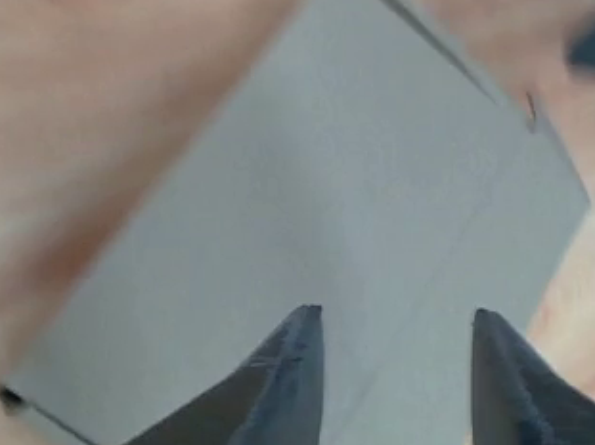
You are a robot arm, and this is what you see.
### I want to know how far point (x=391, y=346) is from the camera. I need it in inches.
10.6 inches.

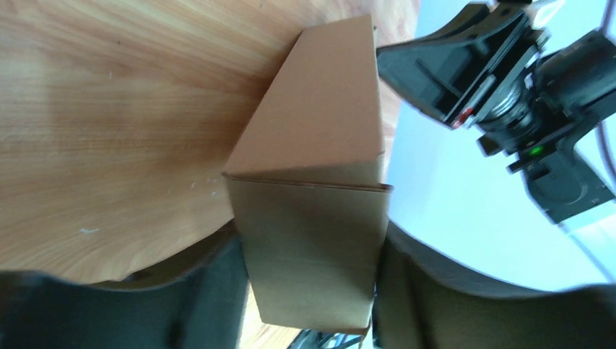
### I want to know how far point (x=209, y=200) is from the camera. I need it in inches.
6.9 inches.

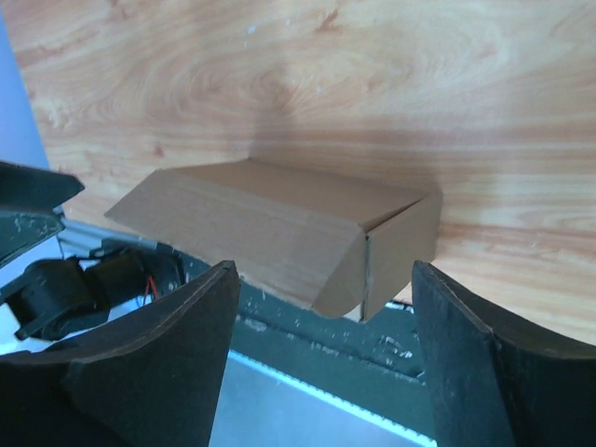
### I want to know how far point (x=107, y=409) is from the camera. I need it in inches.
2.5 inches.

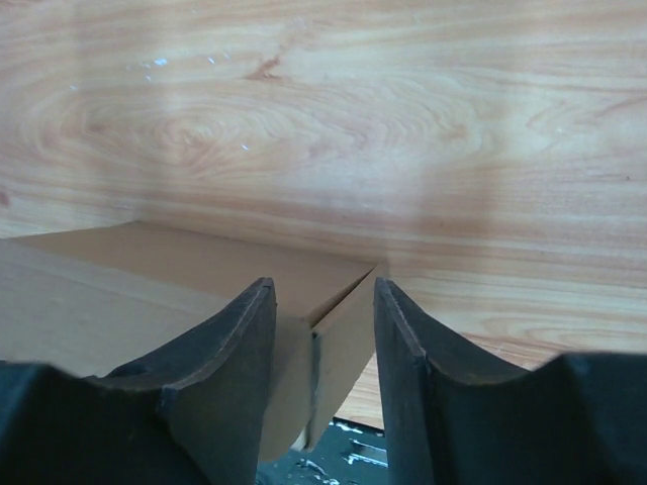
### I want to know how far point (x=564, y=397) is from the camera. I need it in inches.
1.4 inches.

